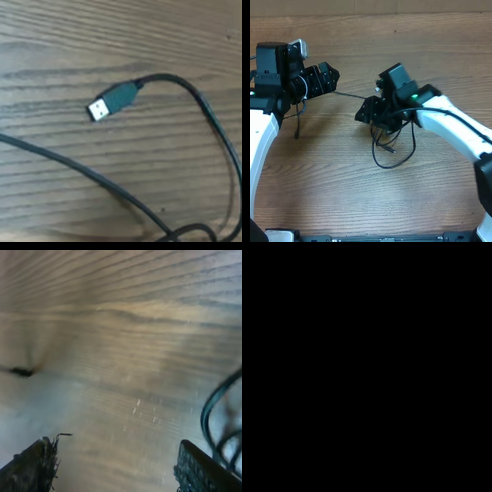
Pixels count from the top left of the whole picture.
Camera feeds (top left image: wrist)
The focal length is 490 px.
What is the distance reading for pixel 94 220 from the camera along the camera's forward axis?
334 millimetres

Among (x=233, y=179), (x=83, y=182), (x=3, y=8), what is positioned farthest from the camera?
(x=233, y=179)

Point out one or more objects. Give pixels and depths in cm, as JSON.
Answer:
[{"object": "plug", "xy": [114, 102], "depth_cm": 35.1}]

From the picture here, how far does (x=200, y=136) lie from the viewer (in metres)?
0.400

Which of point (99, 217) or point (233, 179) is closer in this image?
point (99, 217)

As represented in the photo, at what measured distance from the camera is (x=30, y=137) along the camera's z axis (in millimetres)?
312

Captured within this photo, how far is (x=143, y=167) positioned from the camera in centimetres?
36.3

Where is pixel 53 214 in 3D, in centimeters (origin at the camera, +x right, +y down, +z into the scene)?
(-4.4, 6.0, 31.6)

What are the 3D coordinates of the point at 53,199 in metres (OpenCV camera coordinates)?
(-0.044, 0.050, 0.317)

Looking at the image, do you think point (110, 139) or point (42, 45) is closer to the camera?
point (42, 45)

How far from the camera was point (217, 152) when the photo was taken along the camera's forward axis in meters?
0.410

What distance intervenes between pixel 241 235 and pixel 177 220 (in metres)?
0.071

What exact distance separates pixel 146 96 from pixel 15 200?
128 mm

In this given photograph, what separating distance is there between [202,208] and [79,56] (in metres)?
0.156

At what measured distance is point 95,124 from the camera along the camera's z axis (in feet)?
1.121

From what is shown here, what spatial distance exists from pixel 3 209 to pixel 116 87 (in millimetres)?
119

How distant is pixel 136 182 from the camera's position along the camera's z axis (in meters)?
0.358

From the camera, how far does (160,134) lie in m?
0.375
